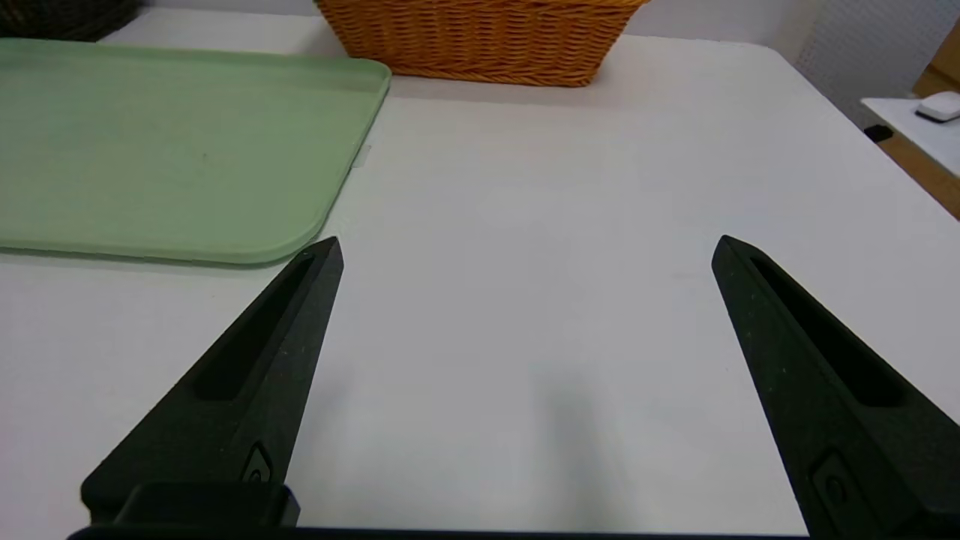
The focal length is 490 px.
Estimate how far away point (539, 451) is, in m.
0.187
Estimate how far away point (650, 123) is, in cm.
39.1
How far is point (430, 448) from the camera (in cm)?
18.6
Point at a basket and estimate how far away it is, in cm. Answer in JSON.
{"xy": [514, 42], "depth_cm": 40.8}
